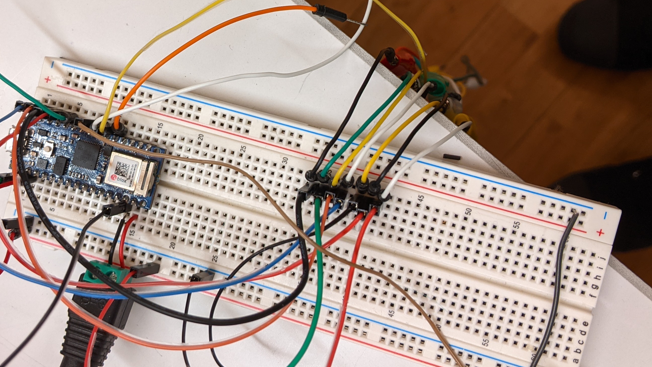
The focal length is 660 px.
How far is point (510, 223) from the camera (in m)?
0.180
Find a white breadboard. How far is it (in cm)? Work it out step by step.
Position in the image: (407, 237)
Edges: (37, 95), (590, 310)
Size in the image = sqrt((590 - 37)^2 + (310 - 95)^2) = 593 px
Physical size ≈ 16.6 cm
Distance = focal length * physical size / size in the image = 660 * 16.6 / 593 = 18.5 cm
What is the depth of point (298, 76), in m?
0.193
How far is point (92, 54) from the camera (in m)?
0.200
